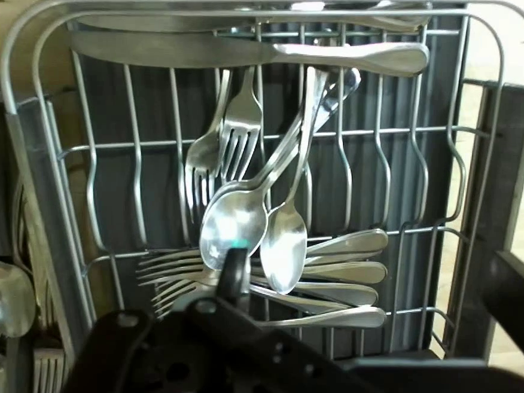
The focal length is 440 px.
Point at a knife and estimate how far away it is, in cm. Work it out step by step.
Position in the image: (186, 51)
Opposite edges: (71, 46), (427, 59)
Span in the image = sqrt((427 - 71)^2 + (59 - 46)^2) = 356 px
Physical span ≈ 24.2 cm
Distance = focal length * physical span / span in the image = 440 * 24.2 / 356 = 29.9 cm
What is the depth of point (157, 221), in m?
0.345
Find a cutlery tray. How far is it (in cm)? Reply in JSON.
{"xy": [383, 160], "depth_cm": 35.1}
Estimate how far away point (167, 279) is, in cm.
34.7
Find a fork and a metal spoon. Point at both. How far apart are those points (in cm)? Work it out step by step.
Fork: pixel (240, 132), depth ≈ 31.9 cm
Metal spoon: pixel (282, 246), depth ≈ 31.8 cm
Offset in the image plane ≈ 8.8 cm
Depth offset = 31.9 - 31.8 = 0.1 cm
Straight-line distance = sqrt(offset in the image plane^2 + depth offset^2) = sqrt(8.8^2 + 0.1^2) = 8.8 cm
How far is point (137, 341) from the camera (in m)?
0.099
